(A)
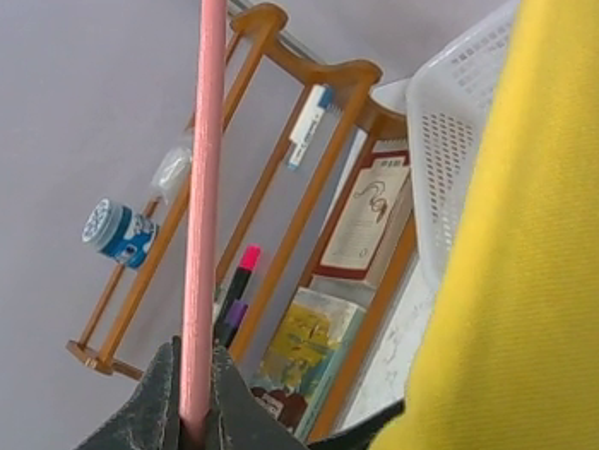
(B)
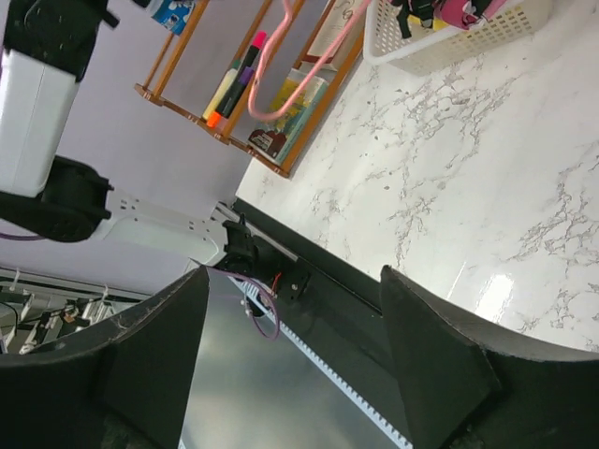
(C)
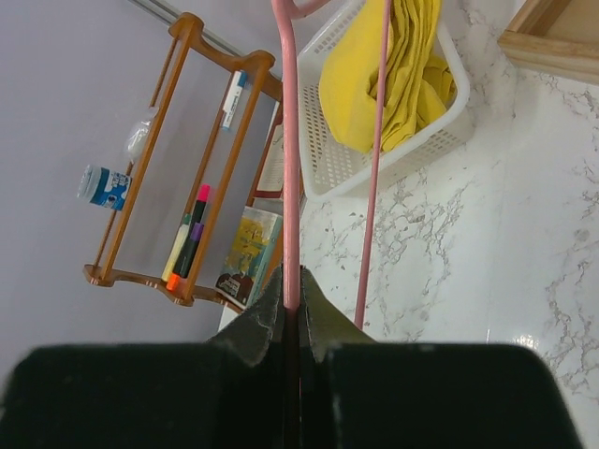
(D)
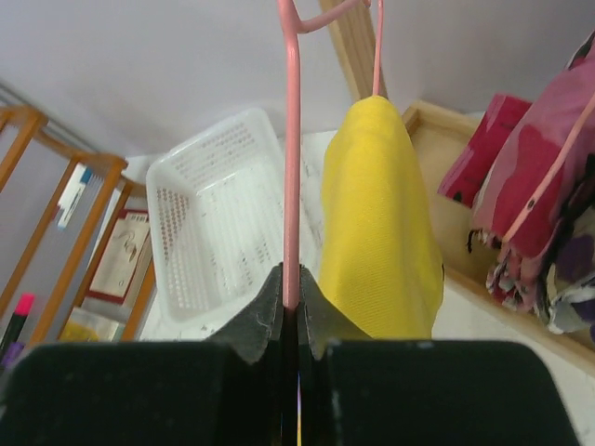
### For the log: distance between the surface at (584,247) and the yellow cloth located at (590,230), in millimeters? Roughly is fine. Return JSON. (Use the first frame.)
{"value_mm": 5}

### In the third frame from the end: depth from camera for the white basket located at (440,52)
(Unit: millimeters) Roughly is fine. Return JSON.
{"value_mm": 539}

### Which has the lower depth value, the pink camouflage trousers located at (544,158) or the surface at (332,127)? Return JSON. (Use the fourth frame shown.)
{"value": "pink camouflage trousers located at (544,158)"}

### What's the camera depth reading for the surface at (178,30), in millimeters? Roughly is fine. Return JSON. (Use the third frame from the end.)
{"value_mm": 644}

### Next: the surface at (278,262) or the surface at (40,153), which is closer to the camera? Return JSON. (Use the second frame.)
{"value": "surface at (40,153)"}

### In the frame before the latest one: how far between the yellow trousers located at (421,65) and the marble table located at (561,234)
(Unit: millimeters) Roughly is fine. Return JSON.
{"value_mm": 248}

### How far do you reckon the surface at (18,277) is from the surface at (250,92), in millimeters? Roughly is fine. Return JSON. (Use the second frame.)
{"value_mm": 595}

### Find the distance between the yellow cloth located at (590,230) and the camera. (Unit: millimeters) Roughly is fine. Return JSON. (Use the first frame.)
{"value_mm": 183}

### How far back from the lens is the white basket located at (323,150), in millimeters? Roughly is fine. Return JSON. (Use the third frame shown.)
{"value_mm": 624}

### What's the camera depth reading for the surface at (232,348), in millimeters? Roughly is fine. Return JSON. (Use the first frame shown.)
{"value_mm": 803}

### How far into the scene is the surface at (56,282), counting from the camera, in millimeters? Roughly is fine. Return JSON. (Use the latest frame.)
{"value_mm": 612}

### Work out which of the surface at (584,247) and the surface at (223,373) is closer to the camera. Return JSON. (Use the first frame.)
{"value": "surface at (223,373)"}

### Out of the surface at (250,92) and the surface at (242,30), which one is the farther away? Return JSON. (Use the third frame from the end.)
{"value": "surface at (242,30)"}

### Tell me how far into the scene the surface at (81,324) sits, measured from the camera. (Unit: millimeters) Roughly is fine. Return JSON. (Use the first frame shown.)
{"value_mm": 880}

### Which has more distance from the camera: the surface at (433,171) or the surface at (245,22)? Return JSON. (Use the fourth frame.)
{"value": "surface at (433,171)"}

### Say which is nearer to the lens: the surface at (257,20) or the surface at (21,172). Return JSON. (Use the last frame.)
{"value": "surface at (257,20)"}

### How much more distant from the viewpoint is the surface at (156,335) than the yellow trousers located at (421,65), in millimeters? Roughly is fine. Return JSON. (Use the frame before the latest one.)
{"value_mm": 369}

